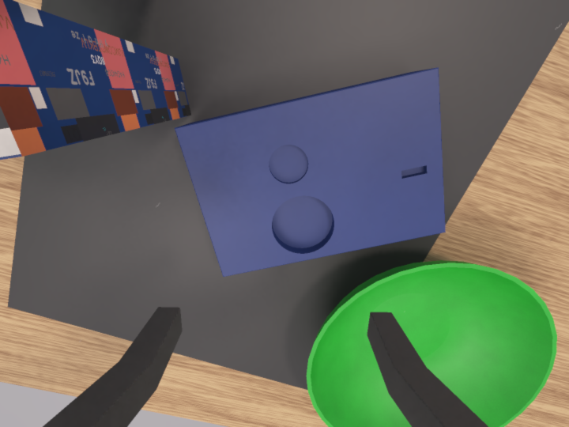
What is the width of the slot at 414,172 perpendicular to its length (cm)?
0.5 cm.
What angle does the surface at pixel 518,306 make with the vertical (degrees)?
32 deg.
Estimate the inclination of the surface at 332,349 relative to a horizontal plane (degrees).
41 deg.
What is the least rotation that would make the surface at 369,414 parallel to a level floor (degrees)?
52 deg.
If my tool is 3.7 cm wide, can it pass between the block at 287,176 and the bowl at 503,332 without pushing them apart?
No.
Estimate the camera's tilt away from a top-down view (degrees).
20 deg.
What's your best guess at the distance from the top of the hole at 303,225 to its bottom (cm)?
0.8 cm.
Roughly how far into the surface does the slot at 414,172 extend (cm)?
0.4 cm.
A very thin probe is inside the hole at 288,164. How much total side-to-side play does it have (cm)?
2.3 cm.
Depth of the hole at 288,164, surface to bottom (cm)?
0.3 cm.
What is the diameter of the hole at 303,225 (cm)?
3.9 cm.
